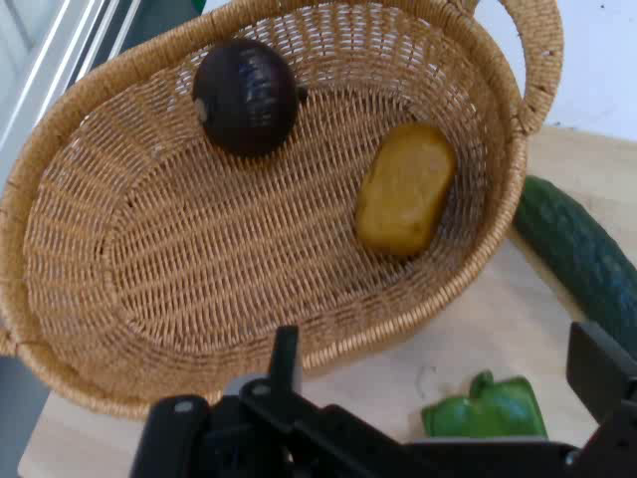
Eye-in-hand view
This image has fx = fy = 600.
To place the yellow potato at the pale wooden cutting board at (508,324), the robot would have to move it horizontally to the right in the image.
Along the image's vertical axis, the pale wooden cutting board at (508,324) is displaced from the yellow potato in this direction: down.
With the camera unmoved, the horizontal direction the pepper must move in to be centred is left.
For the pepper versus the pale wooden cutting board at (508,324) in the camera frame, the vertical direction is down.
